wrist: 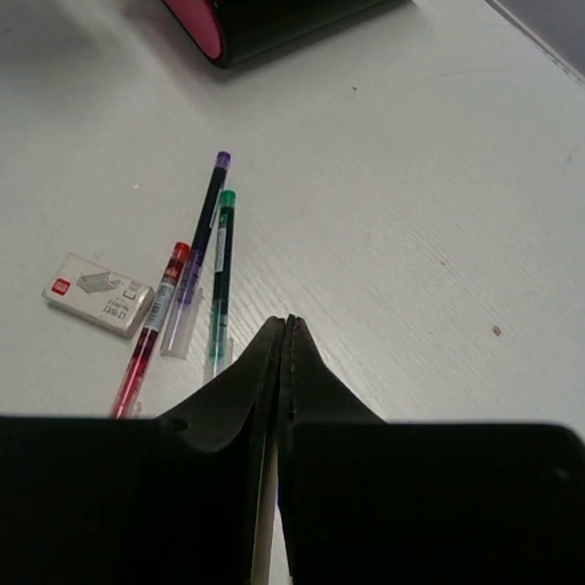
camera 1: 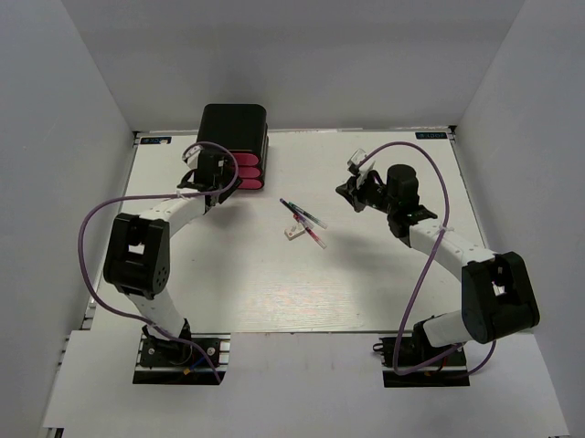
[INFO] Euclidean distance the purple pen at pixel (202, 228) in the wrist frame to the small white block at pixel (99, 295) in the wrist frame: 7.6 cm
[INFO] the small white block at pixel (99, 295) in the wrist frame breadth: 3.1 cm
